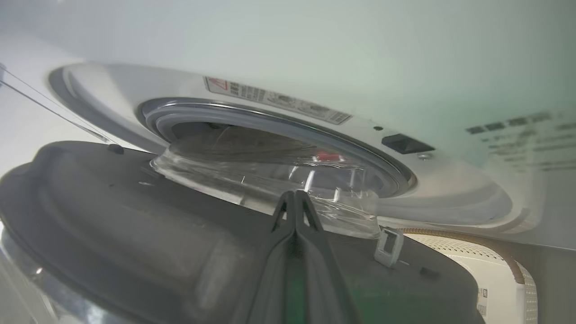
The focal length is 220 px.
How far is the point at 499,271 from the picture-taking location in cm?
38.0

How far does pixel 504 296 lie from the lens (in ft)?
1.187

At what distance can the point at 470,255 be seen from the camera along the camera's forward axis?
1.414 feet
